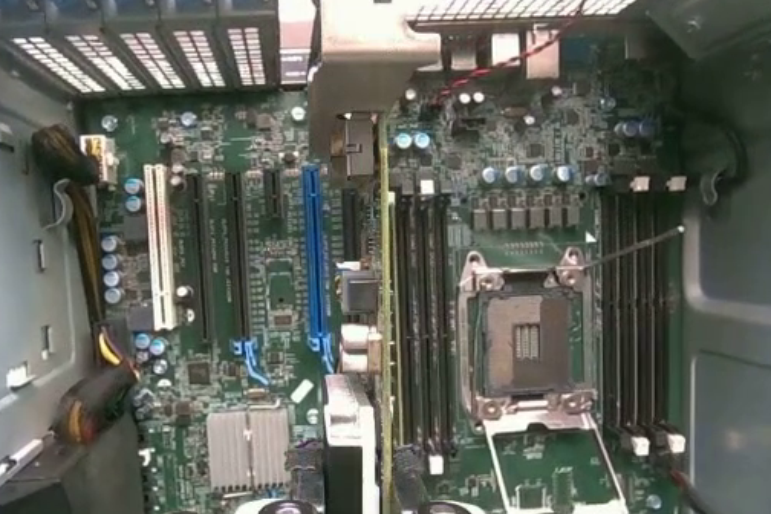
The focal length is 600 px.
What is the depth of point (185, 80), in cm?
29.4
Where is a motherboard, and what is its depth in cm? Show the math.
Location: (247, 259)
Edge pixels: (106, 292), (678, 292)
Apparent size = 678 - 106 = 572 px
Physical size ~ 31.6 cm
Depth = focal length * physical size / apparent size = 600 * 31.6 / 572 = 33.1 cm
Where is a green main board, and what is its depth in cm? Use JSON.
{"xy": [250, 133], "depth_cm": 32.3}
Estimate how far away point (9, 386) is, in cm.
22.9
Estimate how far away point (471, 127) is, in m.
0.322
